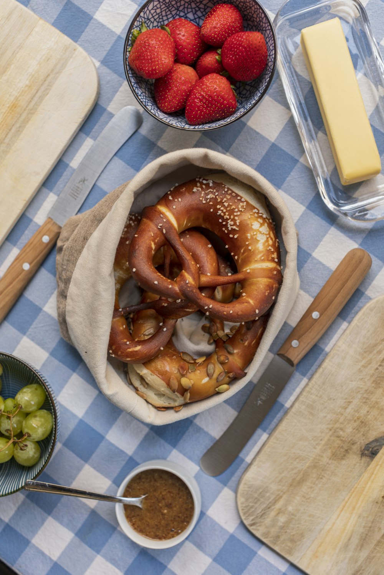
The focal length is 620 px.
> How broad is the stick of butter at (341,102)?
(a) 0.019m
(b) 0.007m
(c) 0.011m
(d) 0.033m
d
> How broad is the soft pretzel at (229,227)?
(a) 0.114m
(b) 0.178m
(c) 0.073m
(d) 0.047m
a
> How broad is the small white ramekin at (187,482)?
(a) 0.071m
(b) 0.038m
a
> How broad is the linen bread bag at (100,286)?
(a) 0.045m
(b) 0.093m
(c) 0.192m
c
